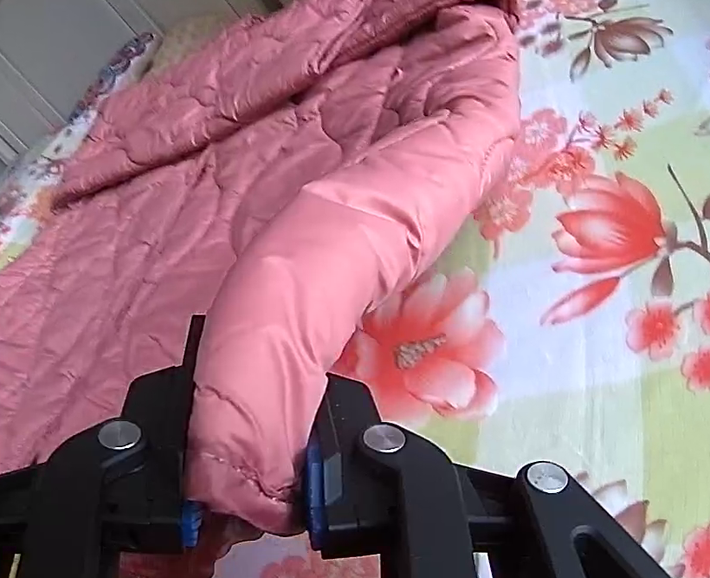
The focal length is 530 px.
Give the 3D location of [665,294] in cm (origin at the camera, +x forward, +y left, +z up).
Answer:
(16.8, -11.1, -0.6)

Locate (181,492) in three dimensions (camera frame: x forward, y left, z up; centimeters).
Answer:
(7.4, 2.4, -3.2)

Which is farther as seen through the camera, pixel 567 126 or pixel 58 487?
pixel 567 126

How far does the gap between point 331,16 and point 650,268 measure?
1.025ft

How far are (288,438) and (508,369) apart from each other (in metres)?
0.121

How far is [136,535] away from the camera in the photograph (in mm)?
68

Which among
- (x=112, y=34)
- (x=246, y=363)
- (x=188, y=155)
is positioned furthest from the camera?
(x=112, y=34)

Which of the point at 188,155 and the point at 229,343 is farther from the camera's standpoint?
the point at 188,155

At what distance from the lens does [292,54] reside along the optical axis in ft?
1.161

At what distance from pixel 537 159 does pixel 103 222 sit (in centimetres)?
37.1

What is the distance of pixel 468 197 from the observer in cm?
15.2

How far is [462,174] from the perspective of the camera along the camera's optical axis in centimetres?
15.0

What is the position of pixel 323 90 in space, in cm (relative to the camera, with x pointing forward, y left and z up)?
(34.7, 1.9, 13.4)

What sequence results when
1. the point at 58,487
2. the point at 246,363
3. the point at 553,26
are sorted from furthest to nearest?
the point at 553,26 > the point at 246,363 > the point at 58,487

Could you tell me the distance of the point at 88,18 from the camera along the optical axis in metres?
1.316

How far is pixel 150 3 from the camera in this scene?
1.258m

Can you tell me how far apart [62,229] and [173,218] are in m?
0.223

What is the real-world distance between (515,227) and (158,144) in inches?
12.55

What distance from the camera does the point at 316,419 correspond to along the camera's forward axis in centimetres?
9.4

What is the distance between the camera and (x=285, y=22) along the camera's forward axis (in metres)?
0.406

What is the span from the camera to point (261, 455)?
3.31 inches

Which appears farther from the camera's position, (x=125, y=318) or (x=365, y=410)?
(x=125, y=318)

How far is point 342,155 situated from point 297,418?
8.69 inches
